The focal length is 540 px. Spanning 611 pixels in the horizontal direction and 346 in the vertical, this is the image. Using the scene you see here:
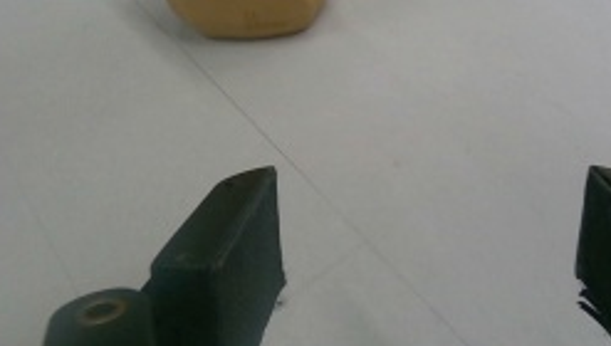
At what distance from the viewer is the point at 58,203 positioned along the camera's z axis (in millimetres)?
232

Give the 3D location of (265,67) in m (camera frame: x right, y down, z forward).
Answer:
(-0.018, -0.051, 0.266)

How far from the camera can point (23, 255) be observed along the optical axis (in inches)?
8.60

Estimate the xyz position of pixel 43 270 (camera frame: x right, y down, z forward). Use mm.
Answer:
(-95, 36, 213)

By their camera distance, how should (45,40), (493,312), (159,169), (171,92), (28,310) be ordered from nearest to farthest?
(493,312) < (28,310) < (159,169) < (171,92) < (45,40)

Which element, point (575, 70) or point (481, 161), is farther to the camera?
point (575, 70)

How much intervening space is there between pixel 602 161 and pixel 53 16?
0.289m

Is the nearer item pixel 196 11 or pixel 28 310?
pixel 28 310

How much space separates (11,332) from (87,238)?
0.040 m

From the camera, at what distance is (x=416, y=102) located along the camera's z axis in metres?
0.241

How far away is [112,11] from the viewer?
1.012 ft

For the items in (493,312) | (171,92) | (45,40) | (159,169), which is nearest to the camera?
(493,312)

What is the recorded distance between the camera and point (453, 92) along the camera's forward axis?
0.794 ft

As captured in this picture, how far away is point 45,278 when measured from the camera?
21.1 centimetres

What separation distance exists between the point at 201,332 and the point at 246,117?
18.3cm

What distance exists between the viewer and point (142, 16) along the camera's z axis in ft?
0.993

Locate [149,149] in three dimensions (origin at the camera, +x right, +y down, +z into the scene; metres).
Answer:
(-0.066, -0.010, 0.244)

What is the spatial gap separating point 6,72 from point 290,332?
0.202 m

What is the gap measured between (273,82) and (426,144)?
0.080 meters

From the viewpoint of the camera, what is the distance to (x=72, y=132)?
256 millimetres

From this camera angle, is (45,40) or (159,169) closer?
(159,169)

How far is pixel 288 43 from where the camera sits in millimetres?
275

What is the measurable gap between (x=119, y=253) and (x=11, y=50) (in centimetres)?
14.7
